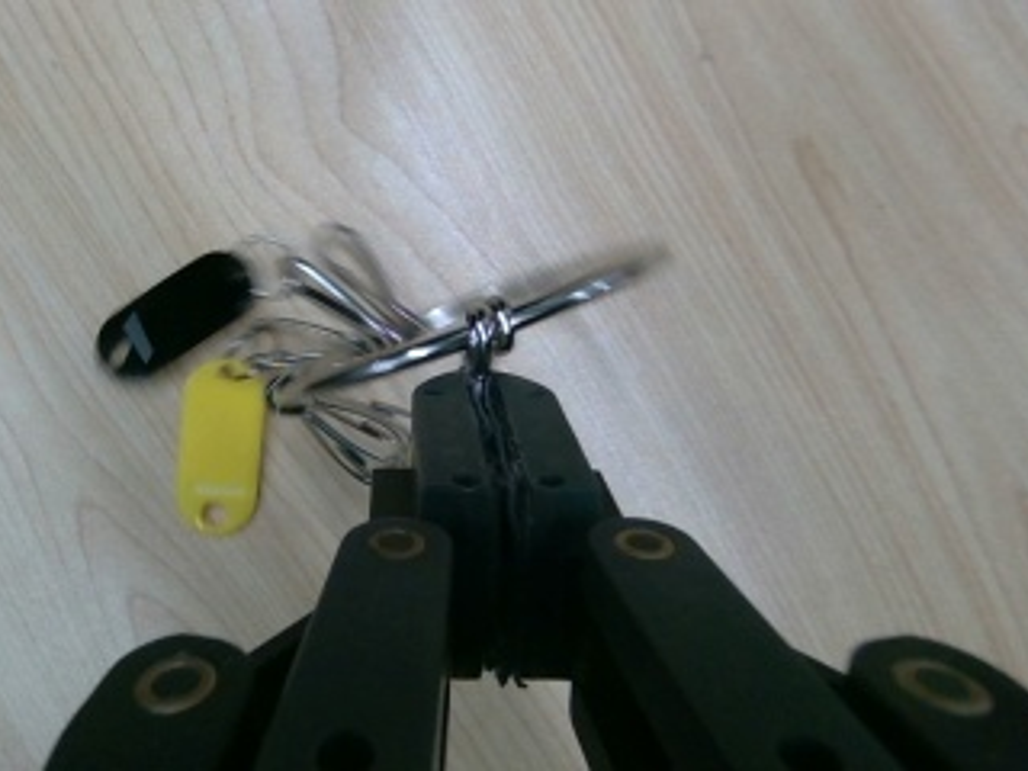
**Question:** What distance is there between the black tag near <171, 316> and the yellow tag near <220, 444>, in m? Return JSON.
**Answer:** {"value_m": 0.037}

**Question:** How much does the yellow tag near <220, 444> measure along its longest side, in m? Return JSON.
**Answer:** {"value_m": 0.047}

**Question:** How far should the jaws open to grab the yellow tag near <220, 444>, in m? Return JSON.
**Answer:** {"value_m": 0.022}

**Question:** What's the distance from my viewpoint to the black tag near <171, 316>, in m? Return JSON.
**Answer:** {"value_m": 0.188}

